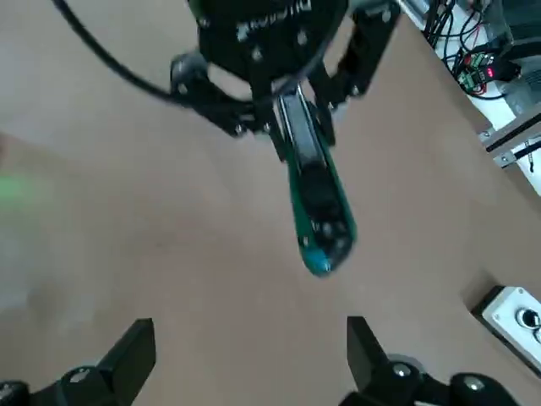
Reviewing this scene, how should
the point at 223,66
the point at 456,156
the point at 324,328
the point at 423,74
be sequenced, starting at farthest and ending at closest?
1. the point at 423,74
2. the point at 456,156
3. the point at 324,328
4. the point at 223,66

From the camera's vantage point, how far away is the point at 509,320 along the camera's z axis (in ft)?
1.685

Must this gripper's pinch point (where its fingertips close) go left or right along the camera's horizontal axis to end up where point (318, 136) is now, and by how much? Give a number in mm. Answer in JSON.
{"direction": "right", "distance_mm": 40}

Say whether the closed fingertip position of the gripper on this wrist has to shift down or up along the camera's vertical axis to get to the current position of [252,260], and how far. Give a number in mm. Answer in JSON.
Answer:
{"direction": "down", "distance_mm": 52}

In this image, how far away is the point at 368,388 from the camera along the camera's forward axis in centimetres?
9.0

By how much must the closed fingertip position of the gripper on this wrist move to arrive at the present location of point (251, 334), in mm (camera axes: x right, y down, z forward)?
(-28, 183, 440)

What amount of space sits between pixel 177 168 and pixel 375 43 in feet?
1.771

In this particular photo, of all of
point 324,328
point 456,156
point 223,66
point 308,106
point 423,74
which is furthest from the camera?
point 423,74

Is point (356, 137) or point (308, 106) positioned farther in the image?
point (356, 137)

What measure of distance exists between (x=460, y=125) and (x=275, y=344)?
0.559 m

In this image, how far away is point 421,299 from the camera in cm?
58.9

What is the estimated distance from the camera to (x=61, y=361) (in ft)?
1.991

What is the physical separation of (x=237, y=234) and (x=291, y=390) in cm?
29.4

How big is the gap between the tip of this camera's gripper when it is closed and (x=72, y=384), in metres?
0.079

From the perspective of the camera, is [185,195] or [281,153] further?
[185,195]

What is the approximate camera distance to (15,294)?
64.0 cm

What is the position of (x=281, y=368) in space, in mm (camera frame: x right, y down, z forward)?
(18, 292, 580)

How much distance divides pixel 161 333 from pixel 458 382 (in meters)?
0.607

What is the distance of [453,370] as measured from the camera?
1.838ft

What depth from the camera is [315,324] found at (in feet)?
1.944

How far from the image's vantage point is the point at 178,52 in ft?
2.414

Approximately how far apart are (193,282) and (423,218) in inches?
17.84

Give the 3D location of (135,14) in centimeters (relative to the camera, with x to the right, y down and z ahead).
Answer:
(-32.1, -44.8, 76.6)

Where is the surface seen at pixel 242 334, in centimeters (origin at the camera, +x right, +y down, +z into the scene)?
(-5.4, 23.8, 59.7)

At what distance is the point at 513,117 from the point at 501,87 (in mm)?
69

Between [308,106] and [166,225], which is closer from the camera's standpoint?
[308,106]

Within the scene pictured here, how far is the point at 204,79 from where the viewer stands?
0.226m
